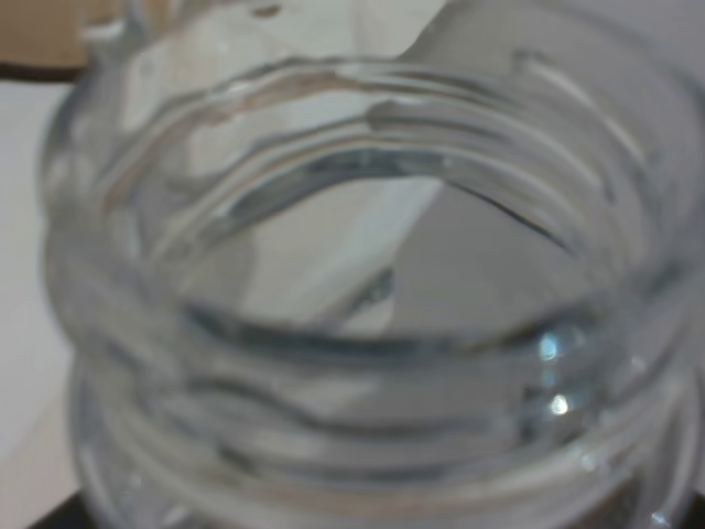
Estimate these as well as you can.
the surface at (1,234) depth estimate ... 25.7 centimetres.
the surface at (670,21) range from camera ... 33.9 centimetres.
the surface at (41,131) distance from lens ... 23.9 centimetres.
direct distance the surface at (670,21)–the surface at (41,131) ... 29.6 centimetres.
